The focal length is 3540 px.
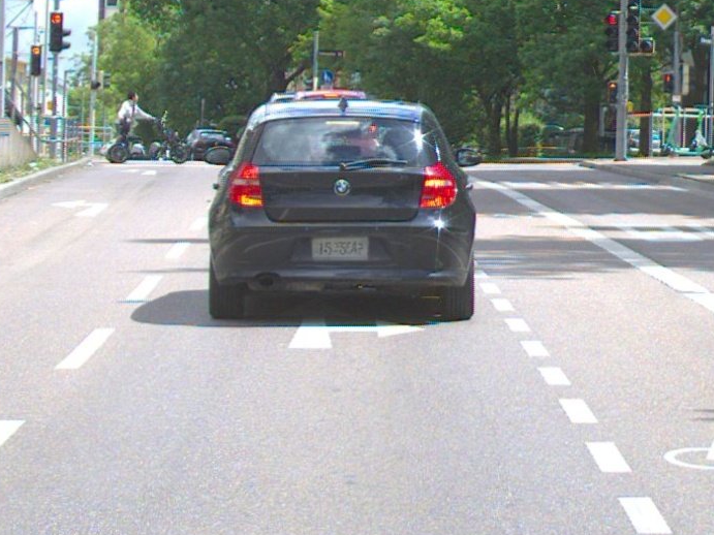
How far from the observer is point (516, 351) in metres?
20.5

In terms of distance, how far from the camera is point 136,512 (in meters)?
12.7

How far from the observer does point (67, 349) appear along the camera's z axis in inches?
804

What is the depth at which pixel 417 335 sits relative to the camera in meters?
21.6

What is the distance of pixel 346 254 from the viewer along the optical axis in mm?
21746

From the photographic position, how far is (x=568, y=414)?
1651cm

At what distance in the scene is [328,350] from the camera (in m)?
20.5
